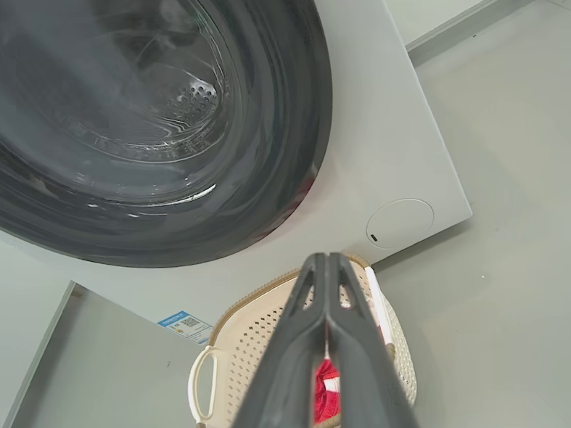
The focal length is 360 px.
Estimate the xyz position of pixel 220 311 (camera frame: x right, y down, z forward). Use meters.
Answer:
(-0.118, 0.179, 0.661)

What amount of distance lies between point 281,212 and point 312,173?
0.066m

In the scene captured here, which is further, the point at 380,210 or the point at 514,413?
the point at 380,210

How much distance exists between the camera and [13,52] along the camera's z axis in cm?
43.4

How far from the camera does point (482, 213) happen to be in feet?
1.807

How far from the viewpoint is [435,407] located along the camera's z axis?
0.407 metres

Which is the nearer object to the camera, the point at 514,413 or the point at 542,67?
the point at 514,413

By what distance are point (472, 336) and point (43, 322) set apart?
120.2 centimetres

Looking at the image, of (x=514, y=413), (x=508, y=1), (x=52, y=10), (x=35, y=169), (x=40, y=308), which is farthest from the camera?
(x=40, y=308)

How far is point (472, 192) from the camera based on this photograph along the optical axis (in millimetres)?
589

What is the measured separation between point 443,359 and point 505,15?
0.935 meters

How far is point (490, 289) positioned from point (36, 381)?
1.397 metres

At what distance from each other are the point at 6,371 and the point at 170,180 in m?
0.888

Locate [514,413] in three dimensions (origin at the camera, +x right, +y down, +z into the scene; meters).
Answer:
(0.258, 0.226, 0.347)

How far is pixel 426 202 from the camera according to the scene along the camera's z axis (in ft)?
1.682

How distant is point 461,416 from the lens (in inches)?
15.01

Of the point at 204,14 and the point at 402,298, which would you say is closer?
the point at 204,14

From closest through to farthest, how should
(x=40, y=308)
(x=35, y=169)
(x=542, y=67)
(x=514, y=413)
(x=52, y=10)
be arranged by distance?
(x=514, y=413), (x=52, y=10), (x=35, y=169), (x=542, y=67), (x=40, y=308)

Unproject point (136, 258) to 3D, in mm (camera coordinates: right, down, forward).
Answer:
(-210, 65, 539)

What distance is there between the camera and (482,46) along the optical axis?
2.887 ft

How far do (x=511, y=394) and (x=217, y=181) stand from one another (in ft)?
1.457

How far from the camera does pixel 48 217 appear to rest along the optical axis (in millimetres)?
513

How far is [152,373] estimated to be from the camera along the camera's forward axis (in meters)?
0.858
